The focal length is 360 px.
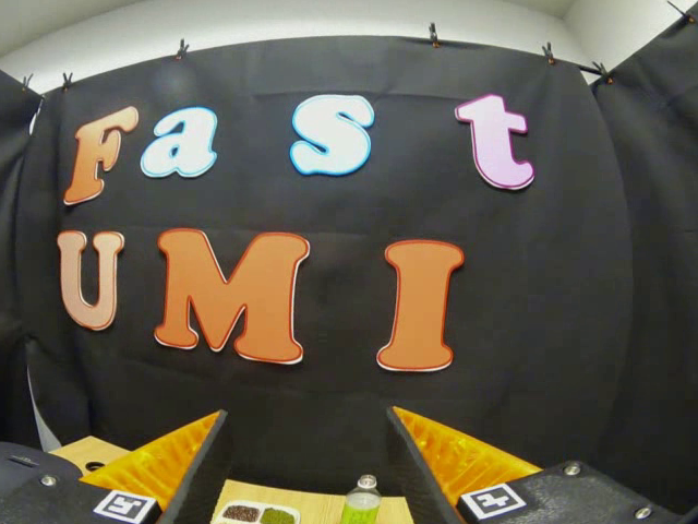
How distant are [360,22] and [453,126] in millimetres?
597

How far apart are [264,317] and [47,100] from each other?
117.3 cm

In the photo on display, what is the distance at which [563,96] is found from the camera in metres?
0.783

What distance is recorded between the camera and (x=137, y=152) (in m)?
0.747

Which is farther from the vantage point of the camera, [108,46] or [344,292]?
[108,46]

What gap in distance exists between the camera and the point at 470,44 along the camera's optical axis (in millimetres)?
823

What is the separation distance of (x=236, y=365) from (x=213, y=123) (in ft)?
2.126

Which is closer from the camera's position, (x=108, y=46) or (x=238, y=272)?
(x=238, y=272)

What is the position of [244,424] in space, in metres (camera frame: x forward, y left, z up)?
(0.688, 0.224, -0.419)

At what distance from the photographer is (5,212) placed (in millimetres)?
659

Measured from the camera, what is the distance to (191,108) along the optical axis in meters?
0.756

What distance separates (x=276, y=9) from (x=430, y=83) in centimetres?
71.4

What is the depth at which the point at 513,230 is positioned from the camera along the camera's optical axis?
0.710m

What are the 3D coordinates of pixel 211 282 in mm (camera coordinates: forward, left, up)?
(712, 297, -51)

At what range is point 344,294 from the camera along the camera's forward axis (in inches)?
27.62

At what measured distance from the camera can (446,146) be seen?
74.2 centimetres
